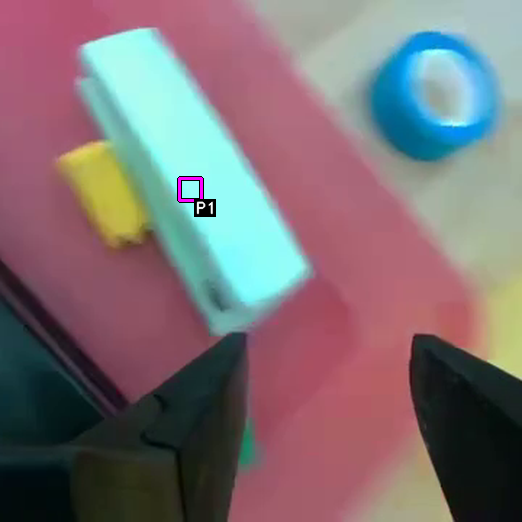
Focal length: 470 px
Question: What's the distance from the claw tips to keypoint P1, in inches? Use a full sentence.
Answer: From the fingertips, the distance to keypoint P1 comes to 3.0 inches.

